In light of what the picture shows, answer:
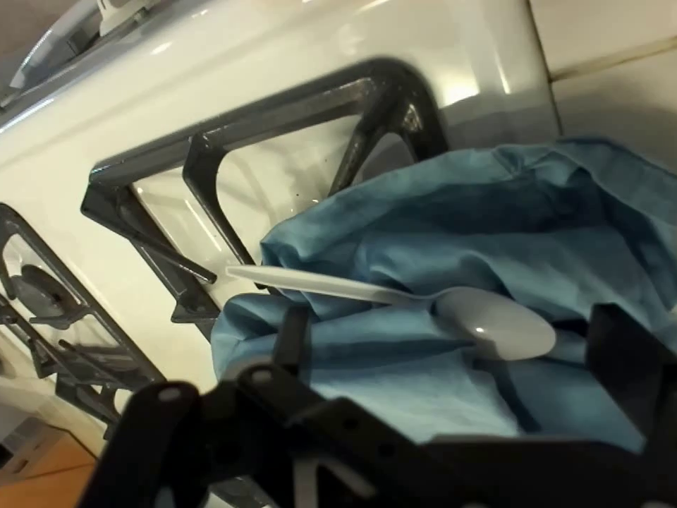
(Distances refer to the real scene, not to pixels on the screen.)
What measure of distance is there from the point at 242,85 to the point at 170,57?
4.2 cm

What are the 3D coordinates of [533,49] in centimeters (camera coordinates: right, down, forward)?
(6.8, -7.2, 18.0)

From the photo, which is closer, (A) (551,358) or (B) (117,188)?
(A) (551,358)

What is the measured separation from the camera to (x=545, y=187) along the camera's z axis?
0.192 meters

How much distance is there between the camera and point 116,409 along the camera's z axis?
690 millimetres

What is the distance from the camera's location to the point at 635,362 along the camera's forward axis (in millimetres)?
131

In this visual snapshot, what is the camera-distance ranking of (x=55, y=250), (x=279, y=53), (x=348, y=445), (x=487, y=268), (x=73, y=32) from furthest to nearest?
(x=73, y=32)
(x=55, y=250)
(x=279, y=53)
(x=487, y=268)
(x=348, y=445)

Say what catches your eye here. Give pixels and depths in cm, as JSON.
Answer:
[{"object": "white spoon", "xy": [497, 325], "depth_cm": 20.0}]

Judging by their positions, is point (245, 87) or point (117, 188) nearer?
point (245, 87)

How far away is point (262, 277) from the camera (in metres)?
0.249

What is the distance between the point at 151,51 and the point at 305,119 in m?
0.092

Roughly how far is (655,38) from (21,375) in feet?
3.032

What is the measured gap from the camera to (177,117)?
29.3 centimetres

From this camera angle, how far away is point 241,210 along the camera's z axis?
36.2cm

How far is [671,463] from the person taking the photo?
0.078 metres

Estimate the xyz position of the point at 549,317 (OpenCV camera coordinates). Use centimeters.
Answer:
(8.2, 2.5, 19.9)

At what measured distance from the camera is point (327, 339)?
0.756 feet

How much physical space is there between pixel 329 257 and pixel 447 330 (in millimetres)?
83
